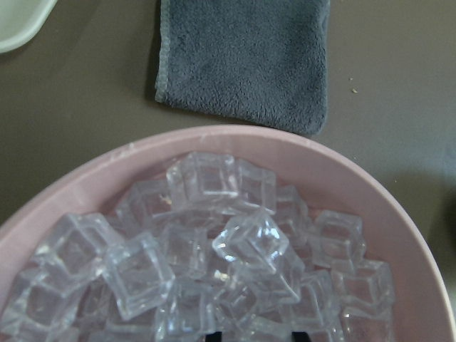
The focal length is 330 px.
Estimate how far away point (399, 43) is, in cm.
29.7
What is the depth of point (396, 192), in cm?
27.4
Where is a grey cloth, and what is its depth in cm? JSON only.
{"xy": [246, 60], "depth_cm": 22.7}
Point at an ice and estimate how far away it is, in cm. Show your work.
Location: (138, 274)
Opposite edges: (123, 243), (153, 307)
Size in pixels = sqrt((153 - 123)^2 + (307 - 243)^2) = 71 px
True size: about 2.9 cm
Distance = focal length * true size / size in pixels = 330 * 2.9 / 71 = 13.5 cm
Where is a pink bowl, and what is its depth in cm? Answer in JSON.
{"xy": [331, 182], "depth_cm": 15.3}
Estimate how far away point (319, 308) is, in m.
0.16
